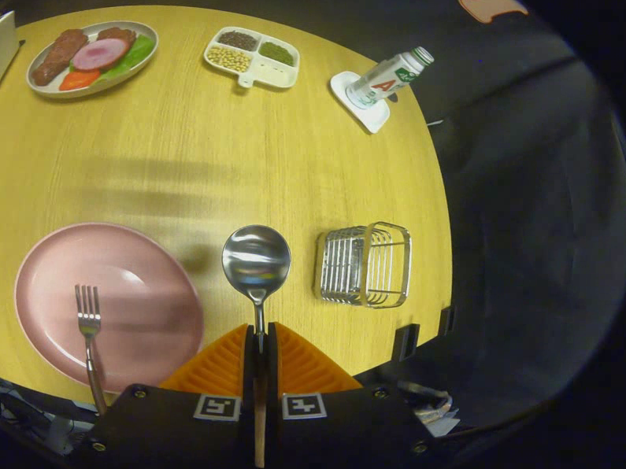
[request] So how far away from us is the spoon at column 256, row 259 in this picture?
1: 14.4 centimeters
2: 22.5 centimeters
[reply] 1
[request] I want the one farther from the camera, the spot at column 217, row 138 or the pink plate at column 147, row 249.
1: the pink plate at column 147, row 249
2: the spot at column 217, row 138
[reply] 2
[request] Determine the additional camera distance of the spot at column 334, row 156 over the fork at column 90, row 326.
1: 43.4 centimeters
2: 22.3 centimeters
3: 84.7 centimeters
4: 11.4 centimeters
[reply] 2
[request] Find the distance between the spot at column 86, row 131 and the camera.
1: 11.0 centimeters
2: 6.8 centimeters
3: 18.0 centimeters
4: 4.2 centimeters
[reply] 3
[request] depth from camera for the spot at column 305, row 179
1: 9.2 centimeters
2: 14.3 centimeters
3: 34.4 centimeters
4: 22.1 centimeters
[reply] 3
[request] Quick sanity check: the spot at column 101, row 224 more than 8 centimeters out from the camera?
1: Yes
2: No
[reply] 1
